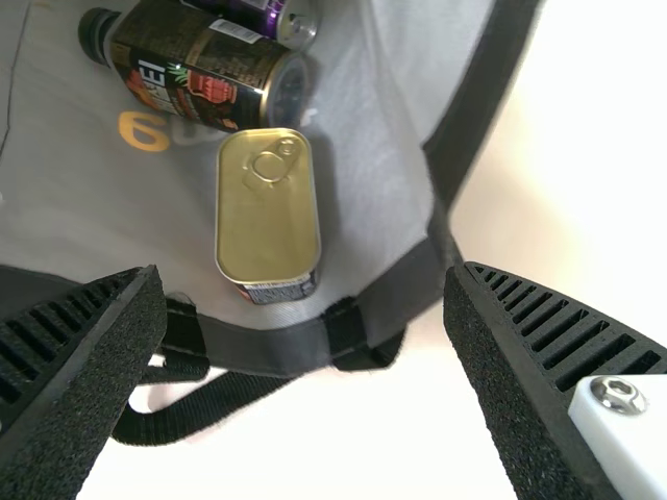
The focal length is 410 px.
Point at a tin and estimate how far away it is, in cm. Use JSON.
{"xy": [269, 208], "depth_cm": 23.3}
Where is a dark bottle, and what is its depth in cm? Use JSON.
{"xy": [198, 67], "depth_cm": 25.6}
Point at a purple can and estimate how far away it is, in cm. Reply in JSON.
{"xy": [282, 16], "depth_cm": 28.0}
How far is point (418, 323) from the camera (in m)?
0.25
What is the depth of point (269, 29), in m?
0.28
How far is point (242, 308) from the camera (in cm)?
24.8
